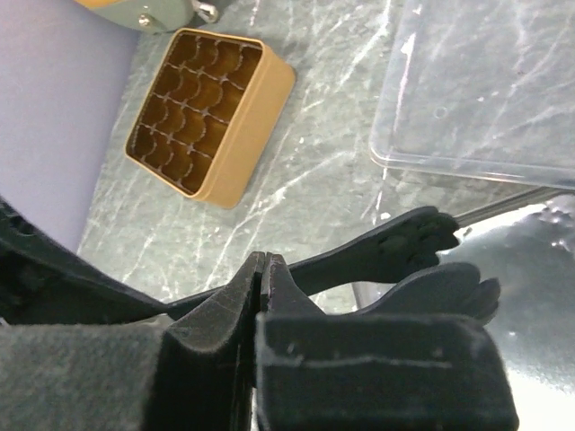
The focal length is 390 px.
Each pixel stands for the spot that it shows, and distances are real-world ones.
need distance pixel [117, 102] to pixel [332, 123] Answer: 45.2cm.
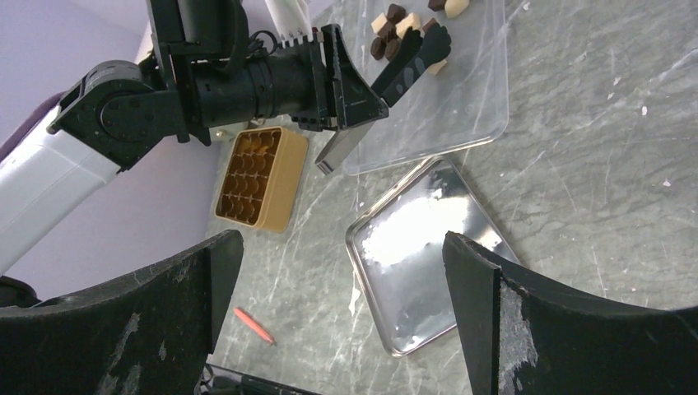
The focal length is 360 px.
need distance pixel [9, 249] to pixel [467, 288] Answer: 34.5cm.
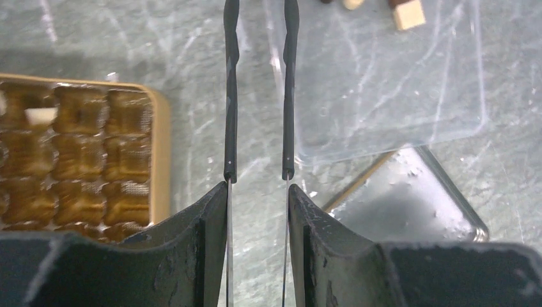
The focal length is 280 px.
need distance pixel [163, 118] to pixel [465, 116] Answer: 36.3cm.
